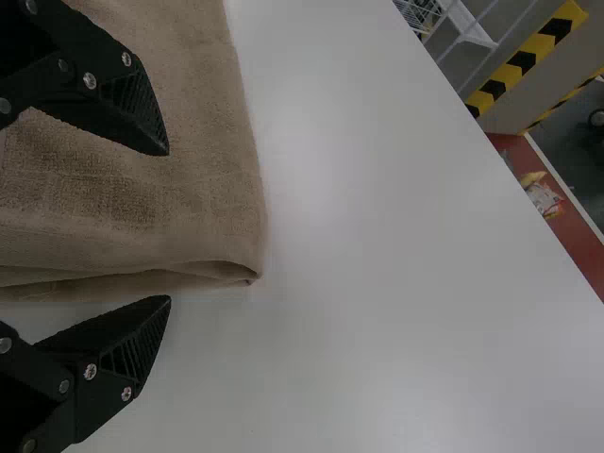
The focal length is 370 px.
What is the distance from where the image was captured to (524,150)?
261.8 cm

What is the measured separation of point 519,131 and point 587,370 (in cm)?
274.3

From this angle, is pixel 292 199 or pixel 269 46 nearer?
pixel 292 199

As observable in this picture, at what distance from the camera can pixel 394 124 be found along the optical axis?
0.430 m

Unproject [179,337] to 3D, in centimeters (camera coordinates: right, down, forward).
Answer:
(-7.2, 6.4, 21.0)

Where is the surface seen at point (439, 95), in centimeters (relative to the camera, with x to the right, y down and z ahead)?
(18.6, -18.0, 51.7)

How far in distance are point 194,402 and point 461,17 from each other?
2263 mm

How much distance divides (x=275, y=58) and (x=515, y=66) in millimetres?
2066

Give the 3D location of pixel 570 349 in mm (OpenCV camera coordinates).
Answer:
(252, 120, 351)

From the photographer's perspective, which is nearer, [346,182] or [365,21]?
[346,182]

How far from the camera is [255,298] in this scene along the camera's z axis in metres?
0.243

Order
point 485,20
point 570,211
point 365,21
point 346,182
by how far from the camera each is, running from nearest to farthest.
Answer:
point 346,182
point 365,21
point 485,20
point 570,211

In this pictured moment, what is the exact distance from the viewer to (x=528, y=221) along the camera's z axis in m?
0.444

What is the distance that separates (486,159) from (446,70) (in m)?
2.103

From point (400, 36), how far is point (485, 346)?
0.473 metres

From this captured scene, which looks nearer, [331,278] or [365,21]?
[331,278]

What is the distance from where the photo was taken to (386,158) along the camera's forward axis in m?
0.388

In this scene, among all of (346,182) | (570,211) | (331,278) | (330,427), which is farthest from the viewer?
(570,211)

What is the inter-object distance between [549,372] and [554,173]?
2.868m

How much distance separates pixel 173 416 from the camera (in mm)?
187

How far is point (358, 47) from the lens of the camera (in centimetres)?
49.3

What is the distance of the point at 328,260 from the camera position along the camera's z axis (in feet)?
0.938

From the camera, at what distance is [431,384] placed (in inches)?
10.45
